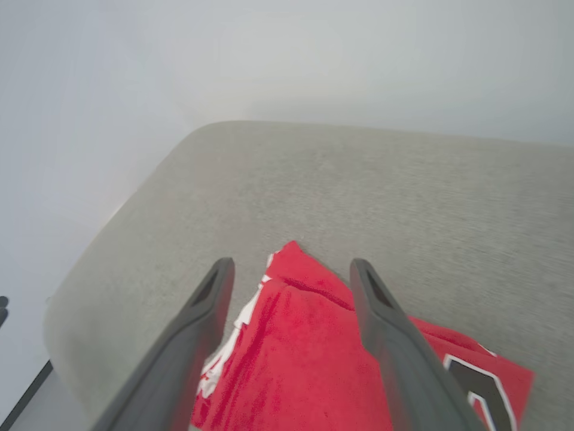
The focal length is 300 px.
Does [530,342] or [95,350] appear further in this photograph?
[95,350]

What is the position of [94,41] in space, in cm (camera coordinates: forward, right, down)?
(77.9, -52.3, -47.2)

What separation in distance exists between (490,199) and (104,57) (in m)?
0.980

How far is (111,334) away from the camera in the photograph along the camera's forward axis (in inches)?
14.99

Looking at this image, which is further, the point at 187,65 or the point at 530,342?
the point at 187,65

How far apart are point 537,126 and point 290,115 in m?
0.477

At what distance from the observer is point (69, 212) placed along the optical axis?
2.773ft

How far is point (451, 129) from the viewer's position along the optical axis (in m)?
0.513

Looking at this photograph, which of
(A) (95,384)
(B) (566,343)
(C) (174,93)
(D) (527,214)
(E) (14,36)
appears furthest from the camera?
(C) (174,93)

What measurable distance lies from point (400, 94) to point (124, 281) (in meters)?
0.540

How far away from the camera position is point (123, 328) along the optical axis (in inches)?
14.77

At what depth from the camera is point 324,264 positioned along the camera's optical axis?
296 mm

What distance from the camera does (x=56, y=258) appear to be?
33.00 inches

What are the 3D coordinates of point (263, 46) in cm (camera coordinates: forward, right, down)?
(58.8, -4.7, -34.0)

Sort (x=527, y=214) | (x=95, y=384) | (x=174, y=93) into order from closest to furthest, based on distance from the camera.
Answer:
(x=527, y=214)
(x=95, y=384)
(x=174, y=93)

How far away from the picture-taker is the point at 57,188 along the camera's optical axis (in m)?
0.807

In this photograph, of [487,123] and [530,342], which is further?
[487,123]

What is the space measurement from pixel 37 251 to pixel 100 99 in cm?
46.0

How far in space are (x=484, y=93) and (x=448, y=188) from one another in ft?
0.829

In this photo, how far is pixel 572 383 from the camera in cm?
17.8

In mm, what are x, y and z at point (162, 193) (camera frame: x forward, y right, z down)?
(524, -222, -40)

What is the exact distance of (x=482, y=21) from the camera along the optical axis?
1.212 ft

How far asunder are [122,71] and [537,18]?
3.150ft
